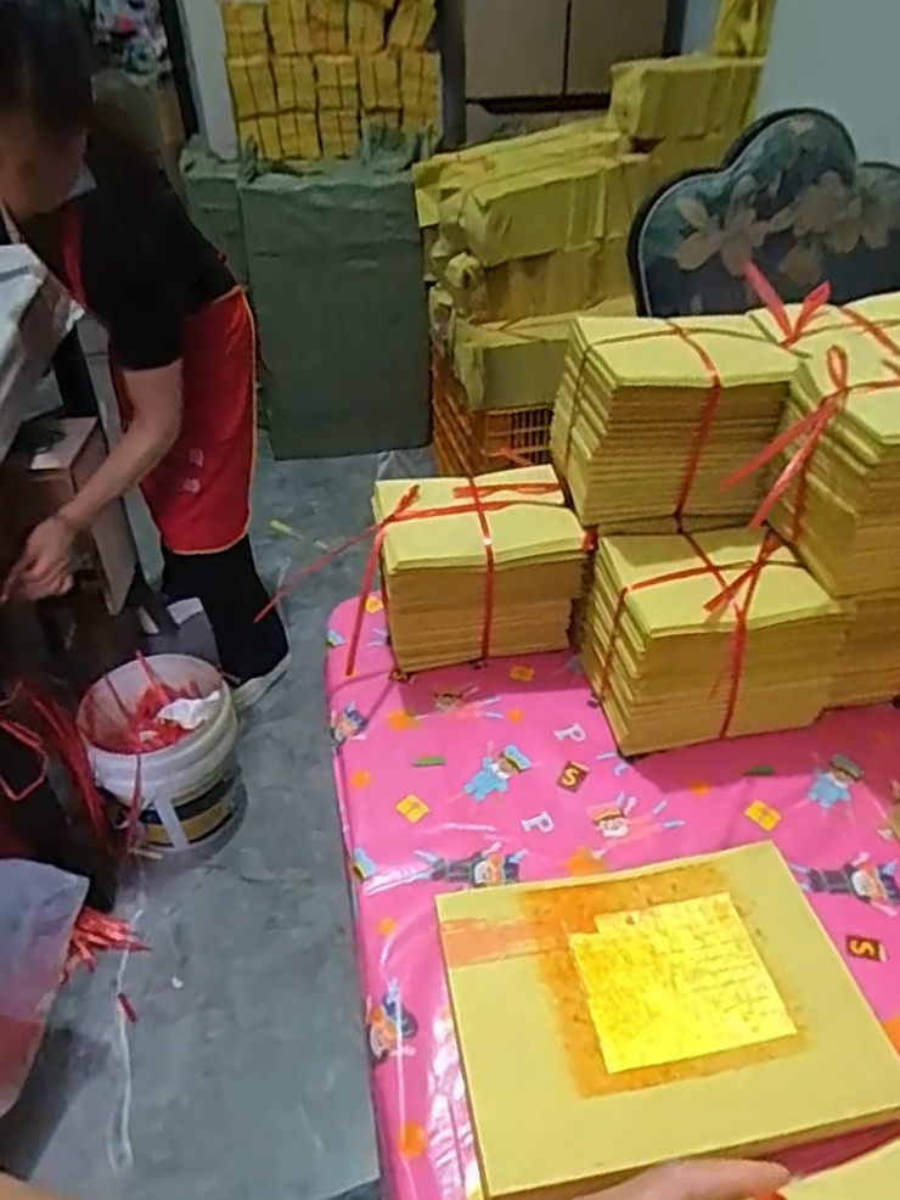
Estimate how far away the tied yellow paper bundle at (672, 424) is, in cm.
66.8
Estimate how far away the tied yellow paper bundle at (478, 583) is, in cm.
71.6
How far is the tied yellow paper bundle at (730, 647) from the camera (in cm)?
65.4
